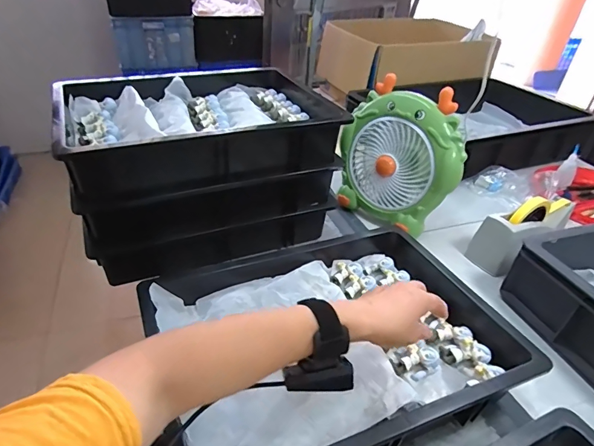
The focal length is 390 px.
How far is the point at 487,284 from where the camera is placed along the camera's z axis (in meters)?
0.748

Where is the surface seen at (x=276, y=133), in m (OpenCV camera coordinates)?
(-0.034, -0.140, 0.621)

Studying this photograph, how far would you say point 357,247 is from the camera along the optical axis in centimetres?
70.5

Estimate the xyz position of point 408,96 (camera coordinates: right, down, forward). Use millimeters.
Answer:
(209, -240, 772)

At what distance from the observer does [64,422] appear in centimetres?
22.7

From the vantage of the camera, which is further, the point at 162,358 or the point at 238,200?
the point at 238,200

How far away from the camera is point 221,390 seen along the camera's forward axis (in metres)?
0.334

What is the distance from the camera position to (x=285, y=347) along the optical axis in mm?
343

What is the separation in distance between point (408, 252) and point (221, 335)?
1.471 feet

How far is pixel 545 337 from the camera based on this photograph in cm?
62.7

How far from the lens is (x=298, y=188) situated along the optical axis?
70.0 centimetres

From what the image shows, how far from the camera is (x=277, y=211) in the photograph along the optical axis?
2.309 ft

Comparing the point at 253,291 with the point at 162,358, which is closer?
the point at 162,358

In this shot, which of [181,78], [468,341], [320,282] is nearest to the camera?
[468,341]

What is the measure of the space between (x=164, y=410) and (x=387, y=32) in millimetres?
1809

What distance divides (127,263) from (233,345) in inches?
15.44

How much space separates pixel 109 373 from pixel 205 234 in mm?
378

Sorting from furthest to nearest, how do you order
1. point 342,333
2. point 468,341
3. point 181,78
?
1. point 181,78
2. point 468,341
3. point 342,333

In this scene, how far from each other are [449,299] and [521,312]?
0.152m

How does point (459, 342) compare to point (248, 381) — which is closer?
point (248, 381)

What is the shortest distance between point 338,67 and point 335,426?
1.559 m

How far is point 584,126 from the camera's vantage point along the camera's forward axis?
119.3 centimetres

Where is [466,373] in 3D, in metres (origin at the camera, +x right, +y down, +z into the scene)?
(0.230, 0.205, 0.534)
